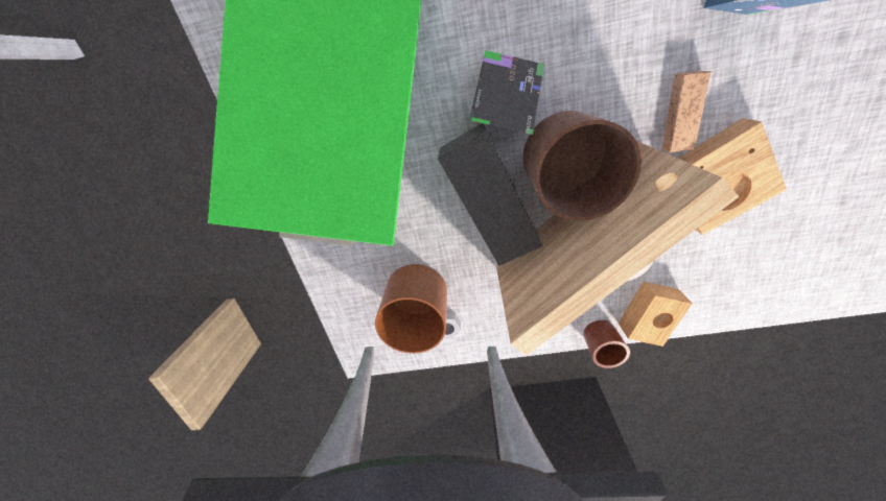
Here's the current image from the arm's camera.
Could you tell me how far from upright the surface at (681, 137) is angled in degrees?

90°

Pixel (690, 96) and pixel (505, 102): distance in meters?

0.169 m

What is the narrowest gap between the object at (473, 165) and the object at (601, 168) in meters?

0.016 m

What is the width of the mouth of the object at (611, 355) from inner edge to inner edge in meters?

0.037 m

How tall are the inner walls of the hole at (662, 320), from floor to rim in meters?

0.009 m

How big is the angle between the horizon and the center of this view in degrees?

62°

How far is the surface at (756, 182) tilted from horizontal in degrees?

2°

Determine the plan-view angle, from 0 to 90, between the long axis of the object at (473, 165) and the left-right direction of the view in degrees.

60°

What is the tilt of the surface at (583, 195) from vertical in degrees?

1°

